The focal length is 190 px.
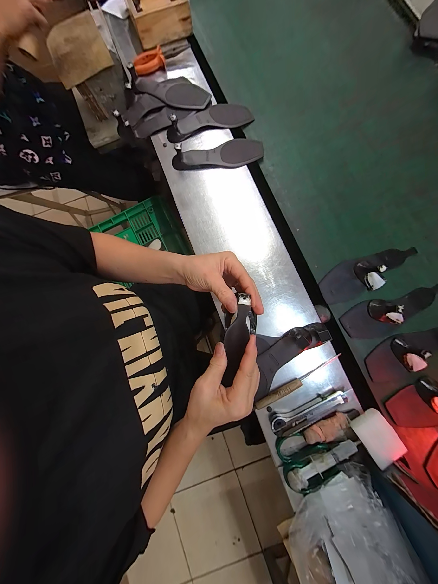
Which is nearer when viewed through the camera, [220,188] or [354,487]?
[354,487]

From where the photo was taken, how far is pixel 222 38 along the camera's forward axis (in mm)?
563

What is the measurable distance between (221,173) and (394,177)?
432mm

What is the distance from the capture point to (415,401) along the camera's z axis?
0.381m

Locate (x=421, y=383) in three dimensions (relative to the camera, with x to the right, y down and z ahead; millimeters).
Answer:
(406, 183, 381)

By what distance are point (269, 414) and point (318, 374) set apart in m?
0.128

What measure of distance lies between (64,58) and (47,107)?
0.575ft

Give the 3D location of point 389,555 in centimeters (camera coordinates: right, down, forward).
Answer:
(23.9, 37.1, 26.7)

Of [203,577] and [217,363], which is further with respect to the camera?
[203,577]

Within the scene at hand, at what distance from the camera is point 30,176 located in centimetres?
69.5

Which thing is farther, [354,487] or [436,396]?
[436,396]

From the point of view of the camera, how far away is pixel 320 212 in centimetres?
46.5

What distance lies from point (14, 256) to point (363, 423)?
0.552m

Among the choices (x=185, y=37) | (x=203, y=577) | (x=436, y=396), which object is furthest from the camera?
(x=203, y=577)

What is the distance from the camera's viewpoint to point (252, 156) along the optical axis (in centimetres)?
47.6

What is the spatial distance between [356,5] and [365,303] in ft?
2.891

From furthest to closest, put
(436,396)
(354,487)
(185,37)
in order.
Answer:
(185,37), (436,396), (354,487)

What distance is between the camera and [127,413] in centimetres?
21.2

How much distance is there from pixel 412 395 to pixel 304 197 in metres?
0.487

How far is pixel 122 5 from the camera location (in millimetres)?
608

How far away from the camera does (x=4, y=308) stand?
0.505 feet

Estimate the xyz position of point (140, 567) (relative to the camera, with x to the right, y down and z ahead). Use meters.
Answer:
(-0.479, 1.674, 1.152)

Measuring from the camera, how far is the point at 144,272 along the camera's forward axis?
32.2 cm
